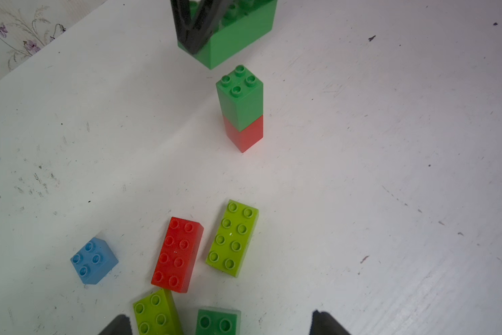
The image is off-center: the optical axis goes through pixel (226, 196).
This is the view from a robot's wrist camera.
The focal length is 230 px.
Prompt: Find the displacement vector from the gripper fingertips to the blue square, in mm, with components along the camera axes, x forward, y right, z down.
Response: [134, -132, 10]

